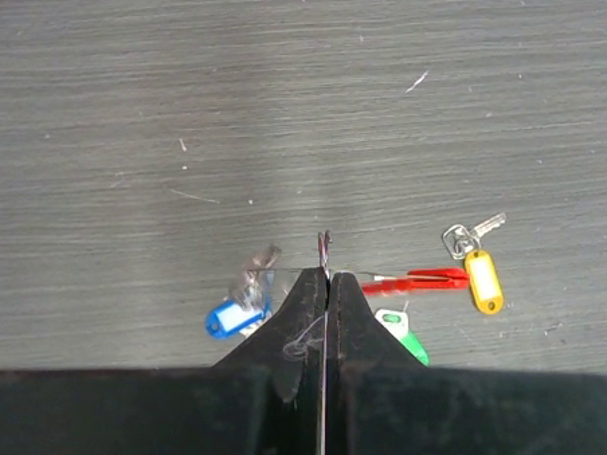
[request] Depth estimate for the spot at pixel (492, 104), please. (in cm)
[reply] Approximately 40.4cm.
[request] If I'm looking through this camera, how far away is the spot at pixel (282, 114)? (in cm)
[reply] Approximately 40.2cm.
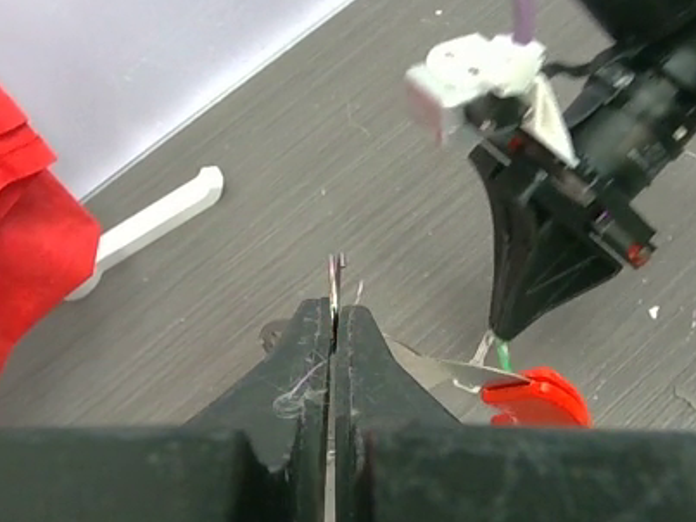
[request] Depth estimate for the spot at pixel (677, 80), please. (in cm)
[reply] Approximately 30.9cm.
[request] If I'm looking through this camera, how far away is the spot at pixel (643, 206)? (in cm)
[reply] Approximately 56.6cm.
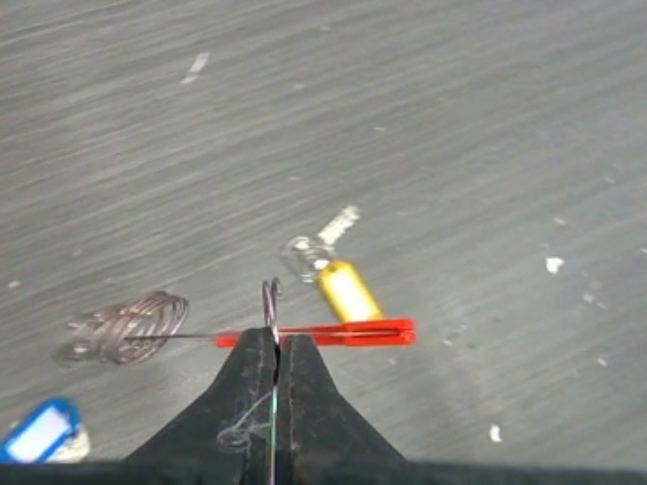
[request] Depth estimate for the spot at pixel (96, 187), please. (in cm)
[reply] Approximately 38.3cm.
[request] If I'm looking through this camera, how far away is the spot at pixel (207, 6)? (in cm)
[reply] Approximately 41.9cm.
